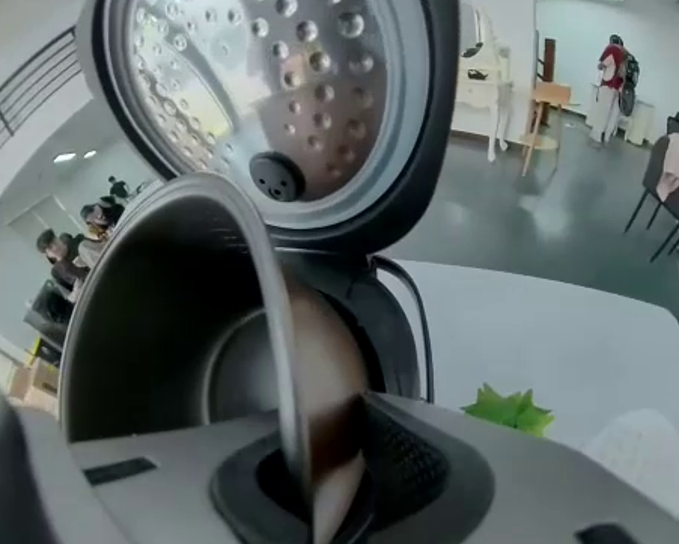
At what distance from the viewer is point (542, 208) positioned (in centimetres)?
135.6

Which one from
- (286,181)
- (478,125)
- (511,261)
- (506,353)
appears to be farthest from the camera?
(478,125)

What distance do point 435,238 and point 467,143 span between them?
1.695m

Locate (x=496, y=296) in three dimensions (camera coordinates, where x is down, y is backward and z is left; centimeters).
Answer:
(3.8, -32.8, -26.3)

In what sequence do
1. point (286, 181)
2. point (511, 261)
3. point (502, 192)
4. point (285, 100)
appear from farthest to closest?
point (502, 192), point (511, 261), point (286, 181), point (285, 100)

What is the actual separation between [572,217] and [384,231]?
2.081 metres

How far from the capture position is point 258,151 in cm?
15.0

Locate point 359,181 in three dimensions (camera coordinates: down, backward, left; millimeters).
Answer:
(-58, -139, -12)

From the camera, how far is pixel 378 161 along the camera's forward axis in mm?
123

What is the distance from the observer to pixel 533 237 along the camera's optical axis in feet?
4.079

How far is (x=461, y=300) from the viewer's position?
0.345m

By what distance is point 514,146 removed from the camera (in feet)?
6.523

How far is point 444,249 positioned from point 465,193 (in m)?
0.685

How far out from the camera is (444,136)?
9.6 cm

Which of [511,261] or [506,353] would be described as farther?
[511,261]

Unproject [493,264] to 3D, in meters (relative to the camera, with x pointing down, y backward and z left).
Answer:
(-0.059, -1.247, -0.966)

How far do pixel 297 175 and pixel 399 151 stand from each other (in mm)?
76

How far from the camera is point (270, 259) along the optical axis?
88 millimetres

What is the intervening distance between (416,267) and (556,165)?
264.6 cm

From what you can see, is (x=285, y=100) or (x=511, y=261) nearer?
(x=285, y=100)

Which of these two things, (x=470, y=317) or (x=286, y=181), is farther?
(x=470, y=317)

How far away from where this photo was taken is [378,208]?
143 mm

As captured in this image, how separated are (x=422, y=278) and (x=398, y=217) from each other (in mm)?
282
